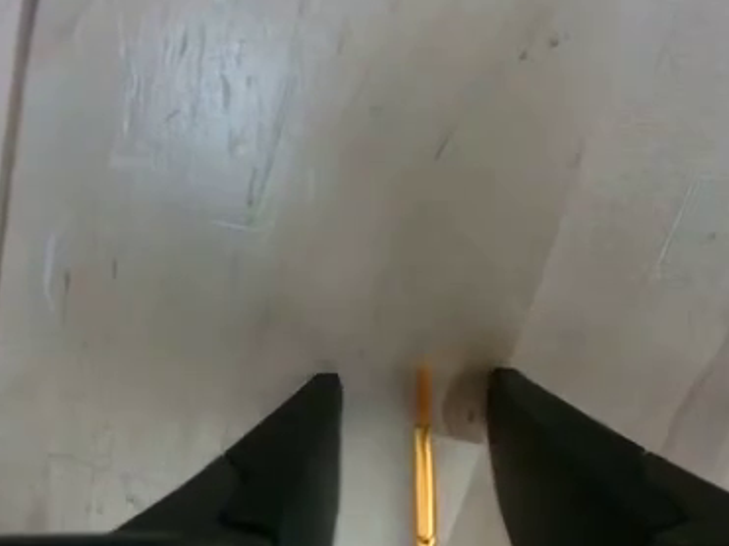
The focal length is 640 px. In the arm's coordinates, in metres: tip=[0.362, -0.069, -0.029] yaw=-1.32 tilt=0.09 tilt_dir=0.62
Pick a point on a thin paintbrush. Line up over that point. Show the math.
Thin paintbrush: pixel (423, 541)
Going straight down, the gripper lands at: (428, 409)
Error right in the image ≈ -0.002 m
Error up in the image ≈ -0.009 m
Image right, in the arm's axes = (cos(yaw), sin(yaw)) = (cos(-1.32), sin(-1.32)) = (0.248, -0.969)
Image up, in the arm's axes = (-sin(yaw), cos(yaw)) = (0.969, 0.248)
Move = error right · image right + error up · image up = -0.002 · (0.248, -0.969) + (-0.009) · (0.969, 0.248) = (-0.009, 0.000) m
New position = tip + move = (0.362, -0.069) + (-0.009, 0.000) = (0.353, -0.069) m
Length of the move = √((-0.009)² + 0.000²) = 0.009 m
Lined up to begin with (within 0.02 m)? 0.009 < 0.02, so yes
